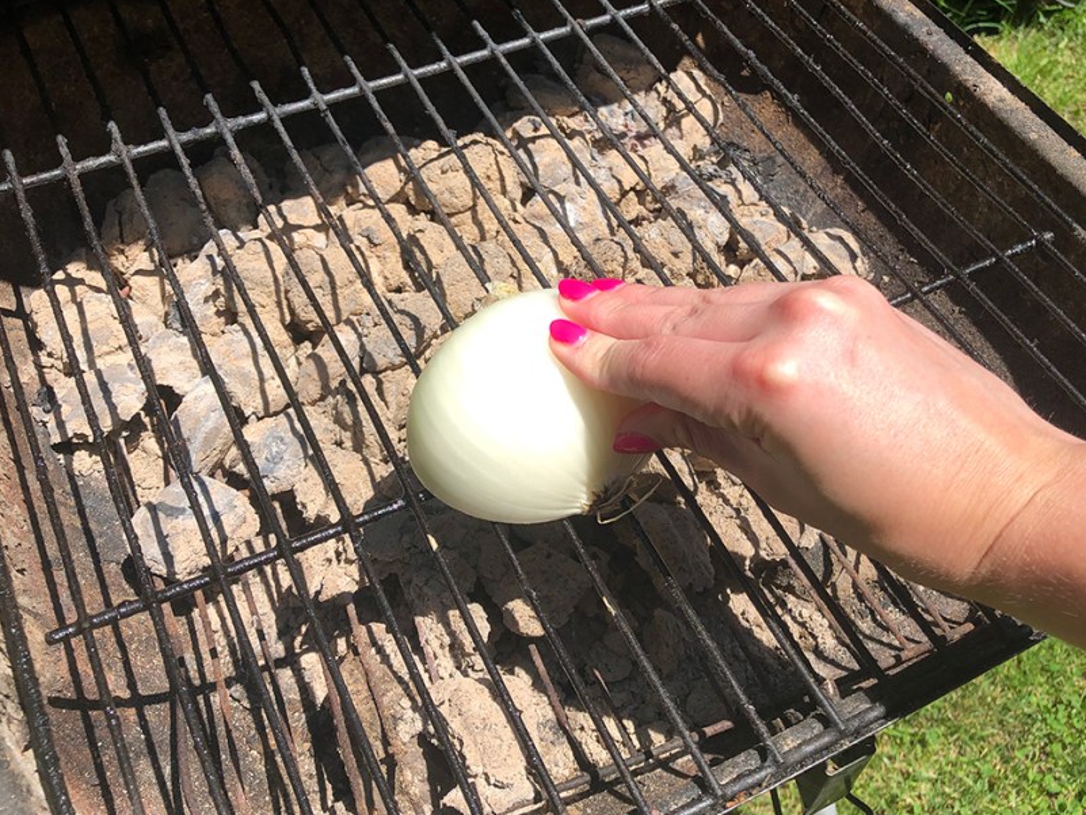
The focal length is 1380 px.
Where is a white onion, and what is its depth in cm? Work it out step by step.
Location: (513, 421)
Opposite edges: (452, 338), (582, 513)
Size in pixels = √((582 − 452)² + (513 − 338)²) = 218 px
True size ≈ 7.2 cm
Depth = focal length × true size ÷ size in pixels = 1380 × 7.2 ÷ 218 = 45.6 cm
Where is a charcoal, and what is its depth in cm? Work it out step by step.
Location: (183, 530)
Opposite edges: (141, 544), (250, 507)
Size in pixels = √((250 − 141)² + (544 − 507)²) = 115 px
True size ≈ 4.7 cm
Depth = focal length × true size ÷ size in pixels = 1380 × 4.7 ÷ 115 = 56.4 cm
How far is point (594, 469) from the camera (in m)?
0.457
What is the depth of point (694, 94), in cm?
74.1
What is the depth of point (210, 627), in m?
0.558
